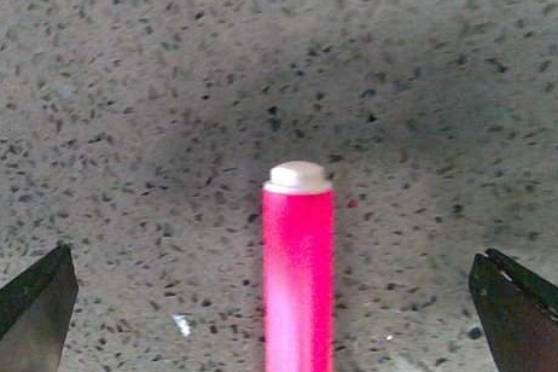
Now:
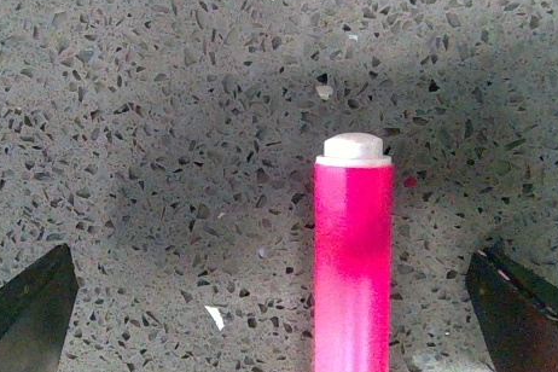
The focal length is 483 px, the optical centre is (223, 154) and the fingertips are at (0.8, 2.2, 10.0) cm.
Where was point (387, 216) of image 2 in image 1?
[327, 236]
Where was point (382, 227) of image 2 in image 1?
[322, 246]
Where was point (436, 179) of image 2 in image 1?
[376, 201]
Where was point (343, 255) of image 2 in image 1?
[288, 271]
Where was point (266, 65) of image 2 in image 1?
[222, 99]
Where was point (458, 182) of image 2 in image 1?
[396, 204]
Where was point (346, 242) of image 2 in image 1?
[290, 259]
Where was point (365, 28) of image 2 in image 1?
[310, 65]
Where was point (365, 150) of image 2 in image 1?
[305, 178]
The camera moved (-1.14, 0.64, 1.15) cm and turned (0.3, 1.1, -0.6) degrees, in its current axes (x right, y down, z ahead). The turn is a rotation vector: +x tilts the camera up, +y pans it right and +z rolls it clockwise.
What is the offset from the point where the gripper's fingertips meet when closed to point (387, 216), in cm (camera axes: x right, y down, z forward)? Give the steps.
Match in image 1: (327, 236)
Lens distortion: small
Corrected for the turn = (327, 236) rotated by (-0.3, -1.1, 0.6) degrees = (317, 239)
Parallax in x = 317 - 387 = -70 px
Pixels from centre = 317 - 223 = 94 px
Depth = (focal length * move right - pixels from centre * move ahead) / parallax = (483 * (-1.14) - 94 * 1.15) / (-70) = (-550.62 - 108.1) / (-70) = -658.72 / (-70) = 9.4 cm
Right of the camera = (x - centre x) * depth / focal length = (387 - 223) * 9.4 / 483 = 3.2 cm
Down from the camera = (y - centre y) * depth / focal length = (216 - 154) * 9.4 / 483 = 1.2 cm
From the fingertips = (right, down, depth) - fingertips = (3.2, 1.2, 9.4) - (0.8, 2.2, 10.0) = (2.4, -1.0, -0.6) cm
Between the fingers? maybe
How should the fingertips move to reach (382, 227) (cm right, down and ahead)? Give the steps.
Match in image 1: (322, 246)
Lens distortion: small
Corrected for the turn = (322, 246) rotated by (-0.3, -1.1, 0.6) degrees = (311, 249)
Parallax in x = 311 - 382 = -71 px
Pixels from centre = 311 - 223 = 88 px
Depth = (focal length * move right - pixels from centre * move ahead) / parallax = (483 * (-1.14) - 88 * 1.15) / (-71) = (-550.62 - 101.2) / (-71) = -651.82 / (-71) = 9.2 cm
Right of the camera = (x - centre x) * depth / focal length = (382 - 223) * 9.2 / 483 = 3.0 cm
Down from the camera = (y - centre y) * depth / focal length = (227 - 154) * 9.2 / 483 = 1.4 cm
From the fingertips = (right, down, depth) - fingertips = (3.0, 1.4, 9.2) - (0.8, 2.2, 10.0) = (2.2, -0.8, -0.8) cm
Between the fingers? maybe
